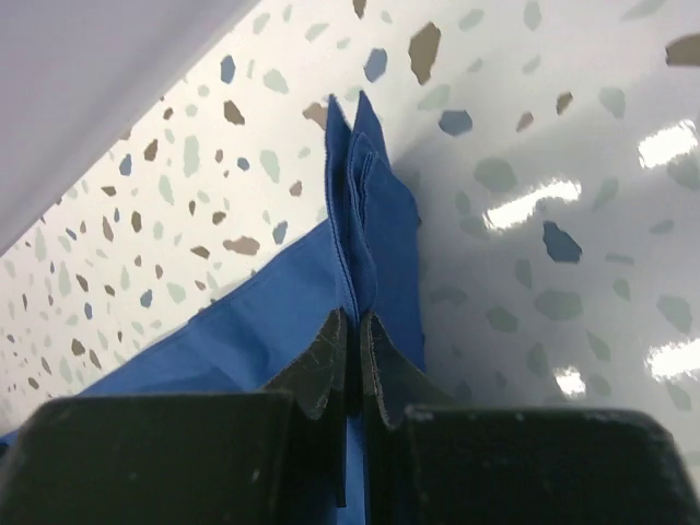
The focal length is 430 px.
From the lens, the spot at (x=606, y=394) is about 191mm away.
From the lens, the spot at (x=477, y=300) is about 211mm away.
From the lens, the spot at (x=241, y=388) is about 296mm away.
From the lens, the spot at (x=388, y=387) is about 81mm away.
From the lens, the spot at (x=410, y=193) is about 211mm away.
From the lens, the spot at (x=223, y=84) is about 263mm away.
